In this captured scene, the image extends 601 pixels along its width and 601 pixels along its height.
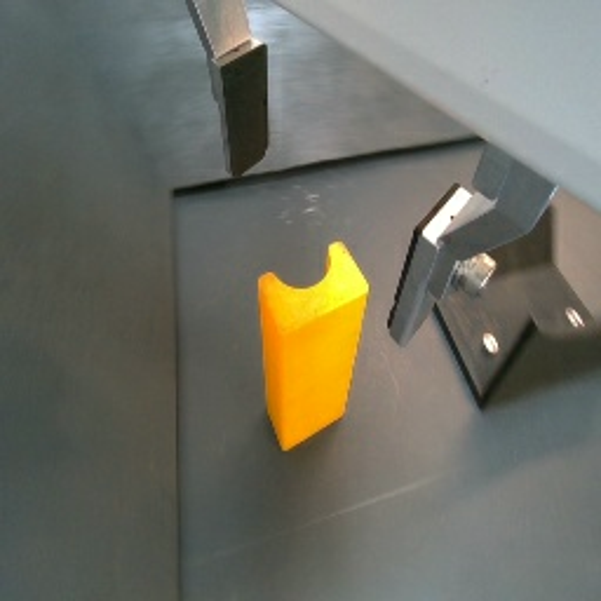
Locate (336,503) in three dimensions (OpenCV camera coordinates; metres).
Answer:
(0.027, 0.093, 0.226)

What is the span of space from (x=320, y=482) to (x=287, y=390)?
2.56 inches

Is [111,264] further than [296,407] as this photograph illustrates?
Yes

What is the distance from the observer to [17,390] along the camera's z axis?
0.17m

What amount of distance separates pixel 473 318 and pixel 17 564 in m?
0.30

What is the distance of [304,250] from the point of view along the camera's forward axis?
1.083ft

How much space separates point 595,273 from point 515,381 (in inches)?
6.29

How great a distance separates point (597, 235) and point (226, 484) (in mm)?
374

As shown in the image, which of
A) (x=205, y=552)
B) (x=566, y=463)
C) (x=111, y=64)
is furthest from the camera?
(x=111, y=64)

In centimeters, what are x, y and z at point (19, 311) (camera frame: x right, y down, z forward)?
(-14.3, 0.3, 19.0)

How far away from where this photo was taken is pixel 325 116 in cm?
37.4

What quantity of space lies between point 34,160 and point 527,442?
0.36 meters

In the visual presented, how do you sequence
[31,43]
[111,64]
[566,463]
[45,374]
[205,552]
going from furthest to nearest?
[111,64] → [31,43] → [566,463] → [205,552] → [45,374]

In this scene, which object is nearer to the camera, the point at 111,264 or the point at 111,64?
the point at 111,264

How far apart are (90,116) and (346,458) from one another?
0.940ft

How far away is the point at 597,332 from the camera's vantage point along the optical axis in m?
0.22

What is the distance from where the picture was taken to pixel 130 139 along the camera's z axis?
0.33m

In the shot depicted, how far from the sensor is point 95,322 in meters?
0.22

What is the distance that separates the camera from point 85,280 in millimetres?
230

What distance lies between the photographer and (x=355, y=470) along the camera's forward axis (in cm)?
23.6

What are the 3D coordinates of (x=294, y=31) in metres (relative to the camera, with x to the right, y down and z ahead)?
(0.001, -0.203, 0.364)

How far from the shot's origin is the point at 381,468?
0.24 meters

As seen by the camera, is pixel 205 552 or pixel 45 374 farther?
pixel 205 552
